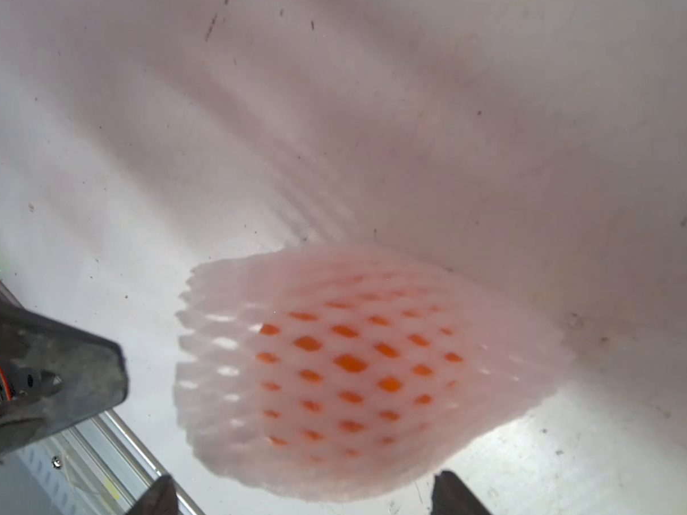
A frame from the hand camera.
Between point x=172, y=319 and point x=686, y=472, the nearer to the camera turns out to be point x=686, y=472.
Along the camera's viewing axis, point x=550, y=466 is 13.4 cm out.
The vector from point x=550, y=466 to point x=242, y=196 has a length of 14.9 cm.
